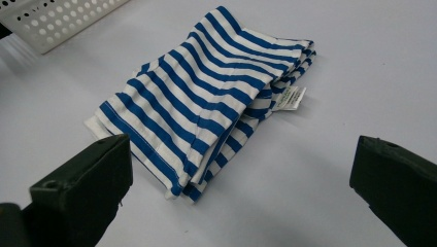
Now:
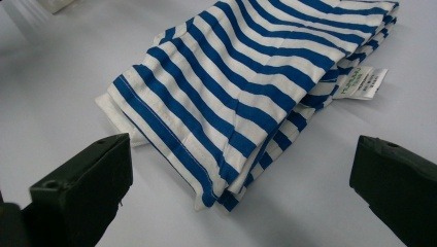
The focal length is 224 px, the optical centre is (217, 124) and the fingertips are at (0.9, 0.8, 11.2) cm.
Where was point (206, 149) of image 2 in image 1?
[174, 154]
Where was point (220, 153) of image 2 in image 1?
[184, 156]
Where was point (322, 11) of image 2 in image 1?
[263, 47]
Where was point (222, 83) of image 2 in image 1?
[187, 104]
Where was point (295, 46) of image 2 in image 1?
[240, 74]
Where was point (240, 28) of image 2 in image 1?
[202, 61]
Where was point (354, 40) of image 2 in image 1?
[281, 68]
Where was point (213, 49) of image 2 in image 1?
[180, 79]
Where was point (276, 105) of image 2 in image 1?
[224, 116]
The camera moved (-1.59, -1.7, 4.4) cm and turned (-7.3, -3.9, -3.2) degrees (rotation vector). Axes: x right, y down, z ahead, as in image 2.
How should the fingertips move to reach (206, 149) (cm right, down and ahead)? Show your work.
Match in image 1: (174, 154)
Lens distortion: small
With the camera's turn undone = (174, 154) rotated by (7.3, 3.9, 3.2) degrees = (189, 123)
Disparity in y = 123 − 149 = -26 px
Pixels from centre = 123 − 124 = -1 px
Depth = (focal length × move down − pixels from centre × move ahead) ÷ disparity = (224 × (-1.7) − (-1) × 4.4) ÷ (-26) = (-380.8 − (-4.4)) ÷ (-26) = -376.4 ÷ (-26) = 14.5 cm
Right of the camera = (x − centre x) × depth ÷ focal length = (206 − 217) × 14.5 ÷ 224 = -0.7 cm
Down from the camera = (y − centre y) × depth ÷ focal length = (149 − 124) × 14.5 ÷ 224 = 1.6 cm
From the fingertips = (right, down, depth) − fingertips = (-0.7, 1.6, 14.5) − (0.9, 0.8, 11.2) = (-1.6, 0.8, 3.3) cm
Between the fingers? no
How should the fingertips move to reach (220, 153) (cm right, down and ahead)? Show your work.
Match in image 1: (184, 156)
Lens distortion: small
With the camera's turn undone = (184, 156) rotated by (7.3, 3.9, 3.2) degrees = (199, 126)
Disparity in y = 126 − 153 = -27 px
Pixels from centre = 126 − 124 = 2 px
Depth = (focal length × move down − pixels from centre × move ahead) ÷ disparity = (224 × (-1.7) − 2 × 4.4) ÷ (-27) = (-380.8 − 8.8) ÷ (-27) = -389.6 ÷ (-27) = 14.4 cm
Right of the camera = (x − centre x) × depth ÷ focal length = (220 − 217) × 14.4 ÷ 224 = 0.2 cm
Down from the camera = (y − centre y) × depth ÷ focal length = (153 − 124) × 14.4 ÷ 224 = 1.9 cm
From the fingertips = (right, down, depth) − fingertips = (0.2, 1.9, 14.4) − (0.9, 0.8, 11.2) = (-0.7, 1.1, 3.2) cm
Between the fingers? no
